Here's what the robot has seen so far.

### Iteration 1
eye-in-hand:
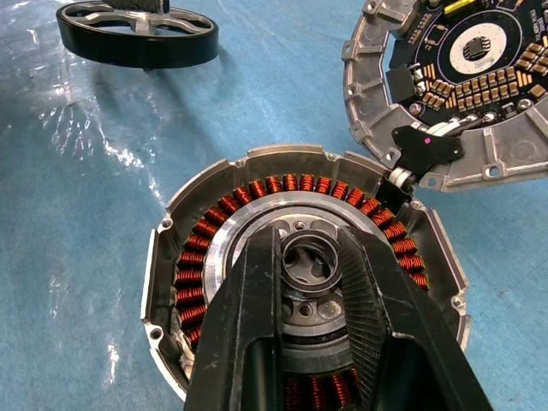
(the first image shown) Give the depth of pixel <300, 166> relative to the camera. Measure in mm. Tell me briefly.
Roughly 124 millimetres from the viewpoint.

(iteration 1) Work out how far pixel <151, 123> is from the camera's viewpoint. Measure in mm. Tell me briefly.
I'd estimate 171 millimetres.


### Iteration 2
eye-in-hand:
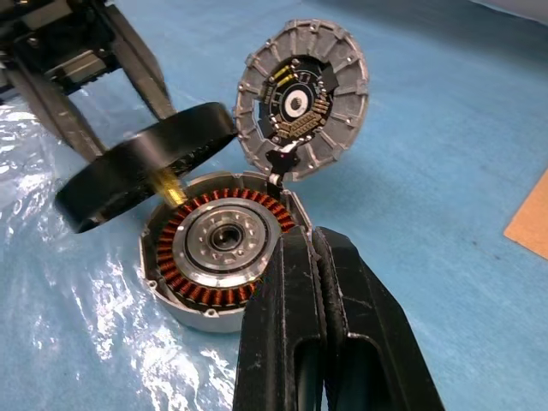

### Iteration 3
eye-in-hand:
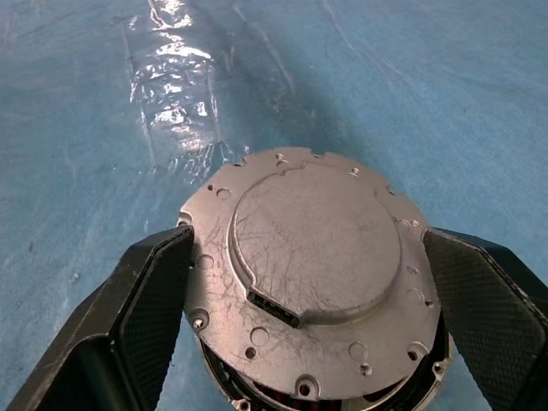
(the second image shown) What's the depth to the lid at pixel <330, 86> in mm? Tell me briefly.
The depth is 186 millimetres.


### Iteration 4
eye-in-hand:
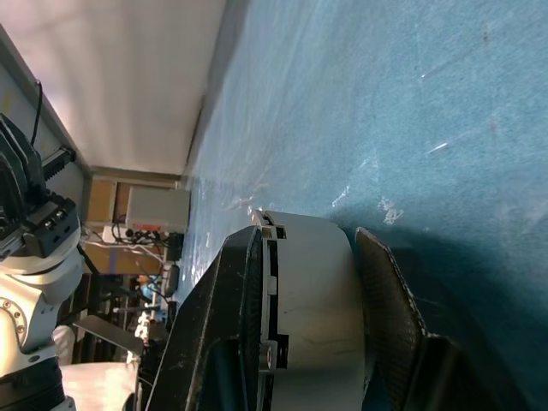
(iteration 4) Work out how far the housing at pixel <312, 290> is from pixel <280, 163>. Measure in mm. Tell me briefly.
Close to 139 millimetres.

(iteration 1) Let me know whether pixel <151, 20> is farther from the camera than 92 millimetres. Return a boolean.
true

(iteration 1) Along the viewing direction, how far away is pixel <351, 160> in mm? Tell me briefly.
Pixel <351, 160> sits about 123 millimetres away.

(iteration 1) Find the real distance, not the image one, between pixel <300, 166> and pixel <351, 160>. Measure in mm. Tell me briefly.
I'd say 19 millimetres.

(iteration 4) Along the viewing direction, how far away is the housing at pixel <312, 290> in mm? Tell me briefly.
Somewhere near 89 millimetres.

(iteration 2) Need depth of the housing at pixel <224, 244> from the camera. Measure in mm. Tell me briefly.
About 176 millimetres.

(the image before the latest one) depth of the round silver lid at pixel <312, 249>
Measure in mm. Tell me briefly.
The depth is 88 millimetres.

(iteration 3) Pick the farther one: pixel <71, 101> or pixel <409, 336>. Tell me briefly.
Pixel <71, 101> is farther.

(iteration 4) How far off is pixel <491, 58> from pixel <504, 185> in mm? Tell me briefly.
About 31 millimetres, straight-line.

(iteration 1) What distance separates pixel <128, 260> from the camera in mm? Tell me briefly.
I'd say 128 millimetres.

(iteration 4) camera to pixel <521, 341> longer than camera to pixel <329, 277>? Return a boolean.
false

